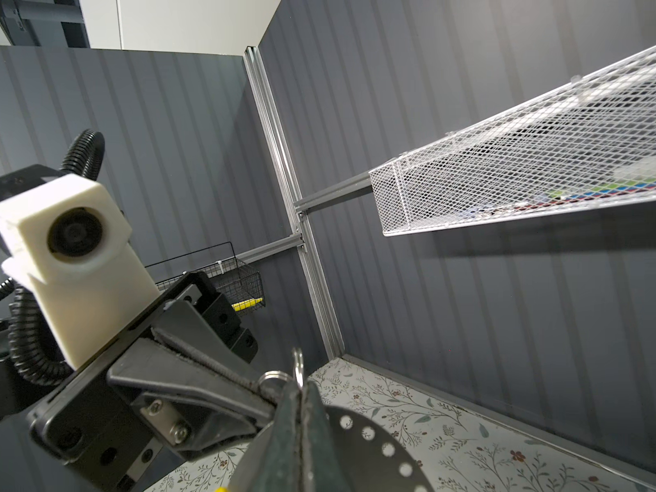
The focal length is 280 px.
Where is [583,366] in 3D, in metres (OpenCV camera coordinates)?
(0.362, 0.161, 0.437)

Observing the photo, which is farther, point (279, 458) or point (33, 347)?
point (33, 347)

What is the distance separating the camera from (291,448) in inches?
2.59

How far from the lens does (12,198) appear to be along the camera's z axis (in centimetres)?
8.9

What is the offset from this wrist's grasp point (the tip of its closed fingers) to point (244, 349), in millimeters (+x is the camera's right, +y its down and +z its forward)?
(-47, 17, 87)

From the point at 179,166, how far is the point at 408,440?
2.563 feet

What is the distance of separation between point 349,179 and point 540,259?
0.373 m

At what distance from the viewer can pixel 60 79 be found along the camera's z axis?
564 millimetres

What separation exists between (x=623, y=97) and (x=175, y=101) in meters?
0.849

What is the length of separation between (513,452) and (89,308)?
58.6 centimetres

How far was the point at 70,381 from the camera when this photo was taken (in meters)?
0.119

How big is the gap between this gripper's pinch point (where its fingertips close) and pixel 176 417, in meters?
0.078

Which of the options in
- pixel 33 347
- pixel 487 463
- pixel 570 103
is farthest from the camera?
pixel 487 463

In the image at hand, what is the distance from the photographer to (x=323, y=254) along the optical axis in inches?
34.17

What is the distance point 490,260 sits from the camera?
0.491 metres

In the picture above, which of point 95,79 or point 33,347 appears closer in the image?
point 33,347

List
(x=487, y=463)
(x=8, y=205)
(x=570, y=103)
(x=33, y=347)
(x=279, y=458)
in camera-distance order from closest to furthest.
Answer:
(x=279, y=458) → (x=8, y=205) → (x=33, y=347) → (x=570, y=103) → (x=487, y=463)

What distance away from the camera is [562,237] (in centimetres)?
40.8

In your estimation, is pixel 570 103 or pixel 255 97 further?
pixel 255 97

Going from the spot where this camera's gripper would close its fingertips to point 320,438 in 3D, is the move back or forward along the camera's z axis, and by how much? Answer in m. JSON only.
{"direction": "back", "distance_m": 0.026}

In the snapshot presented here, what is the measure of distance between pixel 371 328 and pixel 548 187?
552 millimetres

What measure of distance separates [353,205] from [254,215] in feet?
1.008

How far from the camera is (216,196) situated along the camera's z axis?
755 mm

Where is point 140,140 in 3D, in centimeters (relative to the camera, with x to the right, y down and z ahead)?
(-48.0, -25.3, 65.2)

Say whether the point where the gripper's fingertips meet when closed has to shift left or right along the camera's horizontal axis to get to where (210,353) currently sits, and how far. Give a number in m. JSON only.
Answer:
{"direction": "left", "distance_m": 0.043}

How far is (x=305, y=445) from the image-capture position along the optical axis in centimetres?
6.7

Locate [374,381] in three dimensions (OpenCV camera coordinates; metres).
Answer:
(0.111, 0.318, 0.716)
